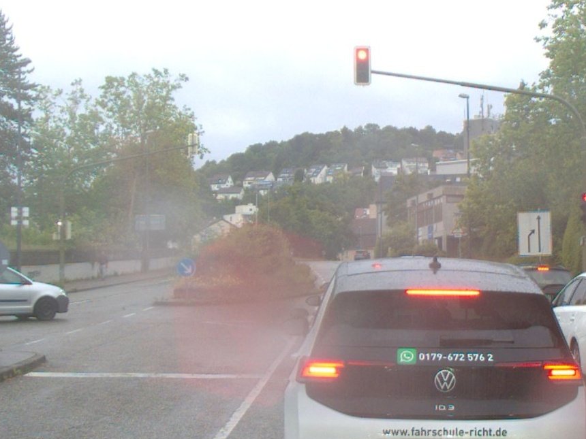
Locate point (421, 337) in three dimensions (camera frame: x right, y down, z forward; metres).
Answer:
(0.67, 0.59, 5.73)

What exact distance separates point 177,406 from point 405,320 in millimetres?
6634

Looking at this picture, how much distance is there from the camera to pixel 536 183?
45.4 m

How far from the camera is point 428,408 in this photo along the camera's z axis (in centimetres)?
562

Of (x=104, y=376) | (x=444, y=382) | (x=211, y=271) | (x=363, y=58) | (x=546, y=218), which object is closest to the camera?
(x=444, y=382)

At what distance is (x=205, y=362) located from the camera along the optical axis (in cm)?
1711

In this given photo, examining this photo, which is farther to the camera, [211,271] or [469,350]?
[211,271]

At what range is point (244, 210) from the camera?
3602 centimetres

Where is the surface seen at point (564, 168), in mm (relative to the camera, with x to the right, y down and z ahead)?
(11110, -2017, 44367)

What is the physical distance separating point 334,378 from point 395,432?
0.44 meters

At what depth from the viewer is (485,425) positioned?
5.59 metres

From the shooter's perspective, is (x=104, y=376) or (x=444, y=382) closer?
(x=444, y=382)

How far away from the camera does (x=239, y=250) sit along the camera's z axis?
37675 mm

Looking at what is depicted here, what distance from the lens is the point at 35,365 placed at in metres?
15.8

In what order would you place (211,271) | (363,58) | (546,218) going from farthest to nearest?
(546,218)
(211,271)
(363,58)

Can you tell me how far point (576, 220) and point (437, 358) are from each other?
30.5 m

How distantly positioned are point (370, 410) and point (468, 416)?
0.53 metres

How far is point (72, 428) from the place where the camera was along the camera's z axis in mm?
10284

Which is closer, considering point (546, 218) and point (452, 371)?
point (452, 371)

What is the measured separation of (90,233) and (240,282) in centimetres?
3212

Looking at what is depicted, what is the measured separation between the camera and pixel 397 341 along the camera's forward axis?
575cm

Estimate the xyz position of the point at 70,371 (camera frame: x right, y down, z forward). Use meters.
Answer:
(-3.06, 2.02, 15.46)

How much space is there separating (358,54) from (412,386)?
24162 mm
